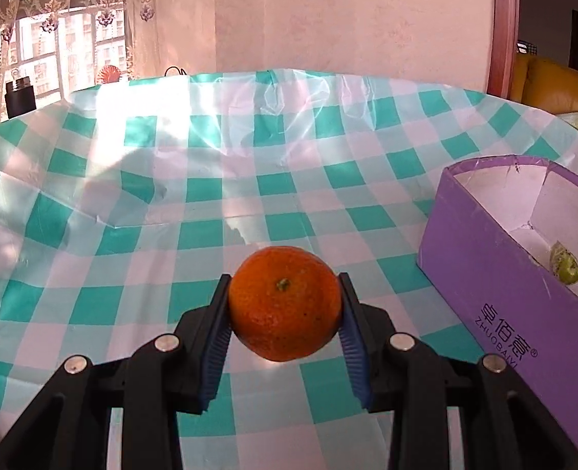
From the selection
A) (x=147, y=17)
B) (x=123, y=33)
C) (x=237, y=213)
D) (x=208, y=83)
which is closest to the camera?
(x=237, y=213)

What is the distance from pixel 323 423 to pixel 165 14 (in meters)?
1.261

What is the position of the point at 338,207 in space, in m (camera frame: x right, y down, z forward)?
(0.070, -0.039, 0.443)

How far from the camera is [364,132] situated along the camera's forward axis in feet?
1.765

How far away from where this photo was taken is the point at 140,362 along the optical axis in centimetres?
6.7

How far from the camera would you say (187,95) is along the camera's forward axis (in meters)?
0.472

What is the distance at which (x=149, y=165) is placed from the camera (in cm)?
46.6

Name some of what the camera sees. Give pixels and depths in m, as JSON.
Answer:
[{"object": "orange", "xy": [285, 302], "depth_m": 0.094}]

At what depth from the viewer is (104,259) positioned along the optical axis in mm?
340

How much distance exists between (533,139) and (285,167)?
43.6cm

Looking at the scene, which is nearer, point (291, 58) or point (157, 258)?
point (157, 258)

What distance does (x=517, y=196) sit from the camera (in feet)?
1.174

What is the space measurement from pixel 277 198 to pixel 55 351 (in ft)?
1.165

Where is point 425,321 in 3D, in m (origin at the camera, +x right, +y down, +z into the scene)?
(0.131, 0.086, 0.276)

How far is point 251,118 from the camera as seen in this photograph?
1.647ft

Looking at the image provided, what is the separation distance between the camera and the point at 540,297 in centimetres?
16.5

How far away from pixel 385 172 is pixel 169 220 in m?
0.349

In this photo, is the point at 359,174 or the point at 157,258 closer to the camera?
the point at 157,258
